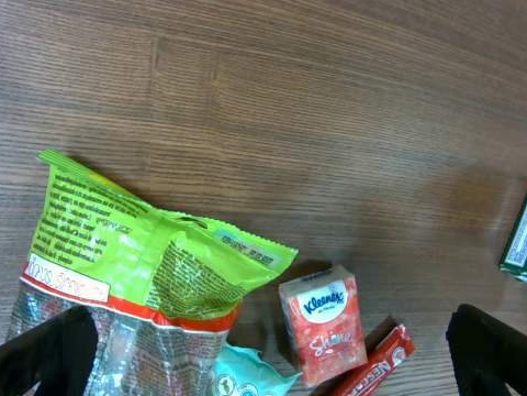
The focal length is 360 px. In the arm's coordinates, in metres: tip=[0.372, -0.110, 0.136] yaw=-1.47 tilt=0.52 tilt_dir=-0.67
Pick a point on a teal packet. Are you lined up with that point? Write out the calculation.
Teal packet: at (243, 377)
Going straight down, the gripper lands at: (199, 242)
Error right in the image ≈ 0.030 m
Error up in the image ≈ -0.094 m
Image right, in the arm's axes = (cos(yaw), sin(yaw)) = (cos(-1.47), sin(-1.47)) = (0.101, -0.995)
Image up, in the arm's axes = (-sin(yaw), cos(yaw)) = (0.995, 0.101)
Move = error right × image right + error up × image up = 0.030 × (0.101, -0.995) + (-0.094) × (0.995, 0.101) = (-0.090, -0.039) m
Target = tip + move = (0.372, -0.110) + (-0.090, -0.039) = (0.282, -0.149) m
Length of the move = √((-0.090)² + (-0.039)²) = 0.098 m
Lined up (within 0.02 m)? 0.098 ≥ 0.02, so no
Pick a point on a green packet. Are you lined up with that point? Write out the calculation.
Green packet: at (159, 264)
Going straight down, the gripper lands at: (199, 242)
Error right in the image ≈ -0.021 m
Error up in the image ≈ -0.009 m
Image right, in the arm's axes = (cos(yaw), sin(yaw)) = (cos(-1.47), sin(-1.47)) = (0.101, -0.995)
Image up, in the arm's axes = (-sin(yaw), cos(yaw)) = (0.995, 0.101)
Move = error right × image right + error up × image up = -0.021 × (0.101, -0.995) + (-0.009) × (0.995, 0.101) = (-0.011, 0.020) m
Target = tip + move = (0.372, -0.110) + (-0.011, 0.020) = (0.361, -0.090) m
Length of the move = √((-0.011)² + 0.020²) = 0.023 m
Lined up (within 0.02 m)? 0.023 ≥ 0.02, so no
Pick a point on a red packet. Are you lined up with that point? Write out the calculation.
Red packet: at (318, 296)
Going straight down, the gripper lands at: (199, 242)
Error right in the image ≈ 0.083 m
Error up in the image ≈ -0.046 m
Image right, in the arm's axes = (cos(yaw), sin(yaw)) = (cos(-1.47), sin(-1.47)) = (0.101, -0.995)
Image up, in the arm's axes = (-sin(yaw), cos(yaw)) = (0.995, 0.101)
Move = error right × image right + error up × image up = 0.083 × (0.101, -0.995) + (-0.046) × (0.995, 0.101) = (-0.037, -0.087) m
Target = tip + move = (0.372, -0.110) + (-0.037, -0.087) = (0.335, -0.197) m
Length of the move = √((-0.037)² + (-0.087)²) = 0.095 m
Lined up (within 0.02 m)? 0.095 ≥ 0.02, so no
